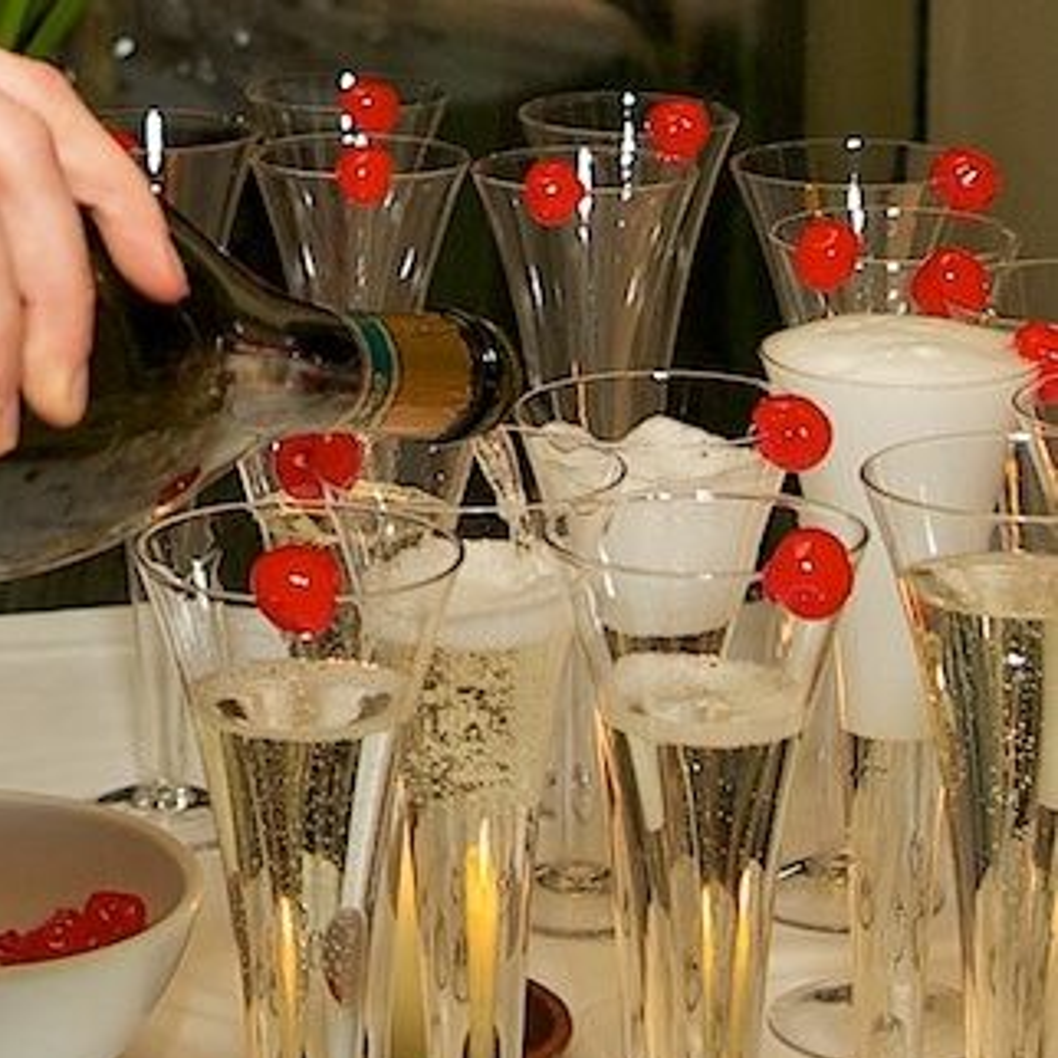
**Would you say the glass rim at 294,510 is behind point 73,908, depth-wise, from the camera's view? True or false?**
False

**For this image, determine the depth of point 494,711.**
133.0 centimeters

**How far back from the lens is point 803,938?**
172.9 centimeters

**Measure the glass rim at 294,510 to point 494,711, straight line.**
7.7 centimeters

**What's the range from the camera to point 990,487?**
139.5 centimeters

